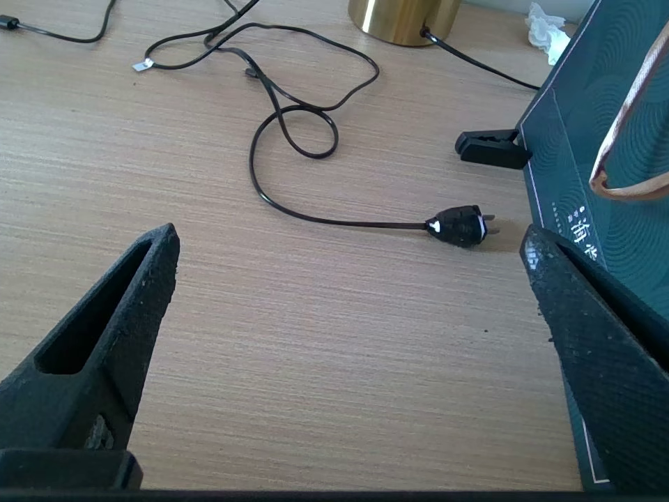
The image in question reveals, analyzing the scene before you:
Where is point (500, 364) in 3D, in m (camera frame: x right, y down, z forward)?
(0.118, 0.081, 0.324)

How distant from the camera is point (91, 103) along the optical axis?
39.5cm

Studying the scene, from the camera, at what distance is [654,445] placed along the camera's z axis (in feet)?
0.240

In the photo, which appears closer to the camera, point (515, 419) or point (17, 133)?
point (515, 419)

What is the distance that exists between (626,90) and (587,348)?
29.2 centimetres

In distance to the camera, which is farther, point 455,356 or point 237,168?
point 237,168

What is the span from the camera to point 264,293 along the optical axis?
32.4 cm

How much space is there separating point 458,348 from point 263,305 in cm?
14.3

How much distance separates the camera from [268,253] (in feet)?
1.125

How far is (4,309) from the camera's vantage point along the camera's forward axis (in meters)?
0.286

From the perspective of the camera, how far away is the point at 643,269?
0.922 feet

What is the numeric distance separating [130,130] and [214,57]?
0.422 ft

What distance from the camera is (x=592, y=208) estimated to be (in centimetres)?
33.7

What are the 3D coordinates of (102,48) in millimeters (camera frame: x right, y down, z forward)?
(-232, -202, 436)

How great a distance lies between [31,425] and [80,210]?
32.0 centimetres

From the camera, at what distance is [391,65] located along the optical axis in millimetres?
493

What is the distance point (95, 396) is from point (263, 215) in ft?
0.975

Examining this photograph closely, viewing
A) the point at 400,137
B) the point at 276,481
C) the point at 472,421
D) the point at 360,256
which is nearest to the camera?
the point at 276,481

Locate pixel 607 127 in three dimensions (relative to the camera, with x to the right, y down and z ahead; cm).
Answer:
(19.5, -8.8, 32.7)

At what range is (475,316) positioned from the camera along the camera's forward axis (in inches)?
13.48

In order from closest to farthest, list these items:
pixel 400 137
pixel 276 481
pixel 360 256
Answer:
pixel 276 481
pixel 360 256
pixel 400 137

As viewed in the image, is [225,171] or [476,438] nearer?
[476,438]

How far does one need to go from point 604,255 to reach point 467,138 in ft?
0.523
